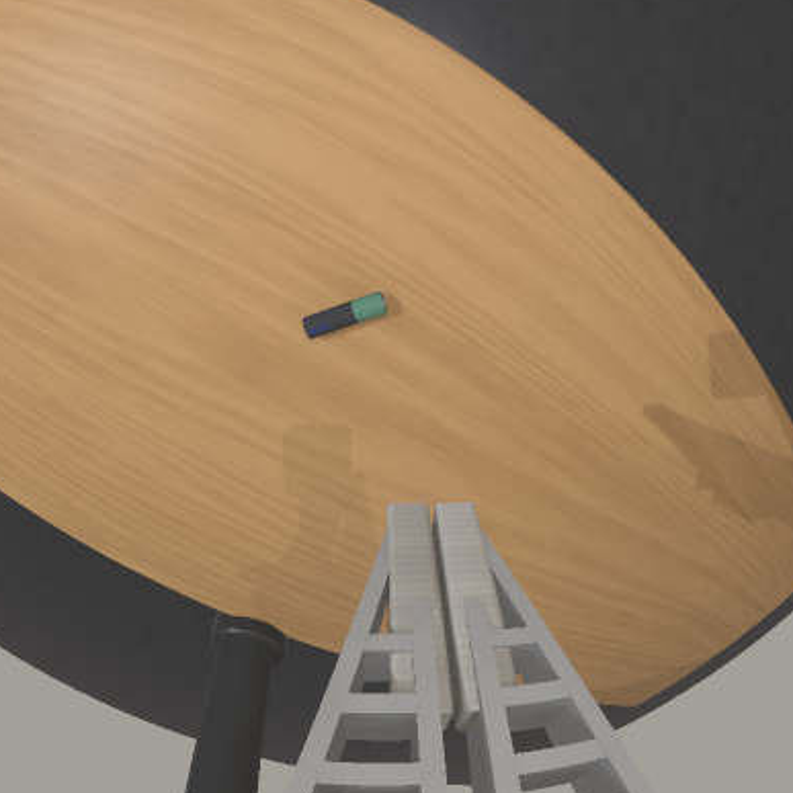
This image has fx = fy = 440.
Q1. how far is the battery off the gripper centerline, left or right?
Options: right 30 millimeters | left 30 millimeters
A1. left 30 millimeters

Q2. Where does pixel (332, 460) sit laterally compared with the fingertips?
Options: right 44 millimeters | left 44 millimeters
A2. left 44 millimeters

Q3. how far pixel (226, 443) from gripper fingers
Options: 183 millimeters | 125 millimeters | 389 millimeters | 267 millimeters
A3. 267 millimeters

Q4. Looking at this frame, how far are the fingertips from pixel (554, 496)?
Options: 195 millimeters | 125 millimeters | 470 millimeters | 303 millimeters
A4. 303 millimeters

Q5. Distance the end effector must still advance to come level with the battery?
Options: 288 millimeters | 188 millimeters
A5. 188 millimeters

